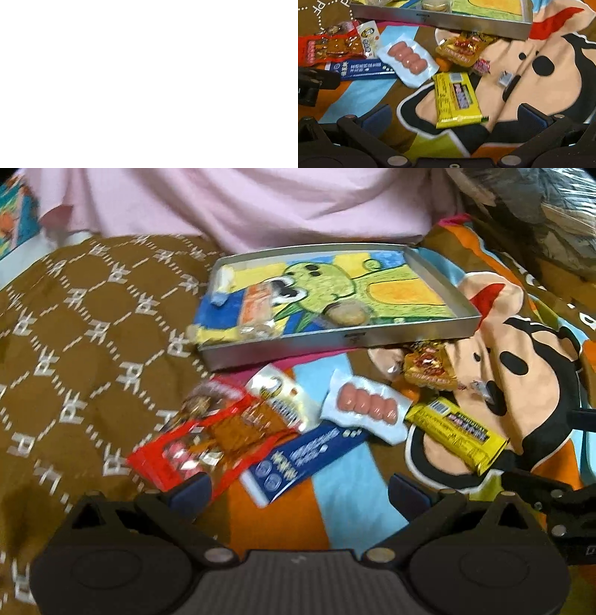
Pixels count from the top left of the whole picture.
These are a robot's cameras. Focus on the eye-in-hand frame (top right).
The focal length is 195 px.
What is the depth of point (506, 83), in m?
0.268
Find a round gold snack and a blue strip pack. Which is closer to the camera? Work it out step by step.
Round gold snack: pixel (436, 5), depth ≈ 33.6 cm
Blue strip pack: pixel (361, 71), depth ≈ 27.0 cm
Depths: 27.0 < 33.6
Closer: blue strip pack
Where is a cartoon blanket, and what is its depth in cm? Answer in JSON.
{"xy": [556, 61], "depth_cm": 25.0}
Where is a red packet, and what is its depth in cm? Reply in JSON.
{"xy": [328, 48], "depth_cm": 28.0}
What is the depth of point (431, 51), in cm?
32.0
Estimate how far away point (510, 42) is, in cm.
32.9
